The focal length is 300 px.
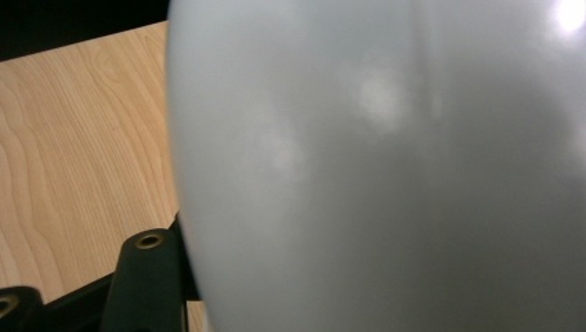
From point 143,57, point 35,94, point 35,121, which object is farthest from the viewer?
point 143,57

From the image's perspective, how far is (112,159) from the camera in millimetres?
287

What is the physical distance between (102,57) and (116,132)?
0.466 feet

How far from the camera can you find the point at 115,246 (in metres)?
0.237

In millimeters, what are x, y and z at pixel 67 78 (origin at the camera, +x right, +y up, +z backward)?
(-268, 104, -354)

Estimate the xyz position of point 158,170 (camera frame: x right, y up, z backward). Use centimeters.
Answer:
(-12.7, -0.5, -28.3)

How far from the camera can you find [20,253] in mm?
229

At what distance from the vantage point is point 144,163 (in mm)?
286

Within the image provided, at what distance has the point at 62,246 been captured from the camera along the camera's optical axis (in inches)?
9.22

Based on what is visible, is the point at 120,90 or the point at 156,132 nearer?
the point at 156,132

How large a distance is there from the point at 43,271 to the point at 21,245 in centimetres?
3.3

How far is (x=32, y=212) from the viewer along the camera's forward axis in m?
0.250

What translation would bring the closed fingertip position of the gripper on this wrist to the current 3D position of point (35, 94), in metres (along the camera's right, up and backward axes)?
(-0.297, 0.086, -0.222)

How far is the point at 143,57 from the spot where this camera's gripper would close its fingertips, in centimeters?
37.3

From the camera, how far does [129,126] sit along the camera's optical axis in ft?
1.031

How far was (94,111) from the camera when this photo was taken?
0.324m

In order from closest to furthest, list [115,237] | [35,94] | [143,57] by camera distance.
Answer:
[115,237] → [35,94] → [143,57]

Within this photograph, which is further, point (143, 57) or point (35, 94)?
point (143, 57)

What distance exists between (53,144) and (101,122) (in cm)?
4.8

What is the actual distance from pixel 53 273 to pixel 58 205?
0.061 meters

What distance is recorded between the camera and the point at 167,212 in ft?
0.843

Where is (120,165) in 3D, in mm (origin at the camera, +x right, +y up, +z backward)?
(-163, 0, -284)

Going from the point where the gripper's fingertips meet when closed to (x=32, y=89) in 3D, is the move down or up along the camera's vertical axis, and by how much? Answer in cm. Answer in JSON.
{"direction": "up", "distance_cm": 9.4}

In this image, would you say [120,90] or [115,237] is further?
[120,90]

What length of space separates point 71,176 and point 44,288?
0.101 m
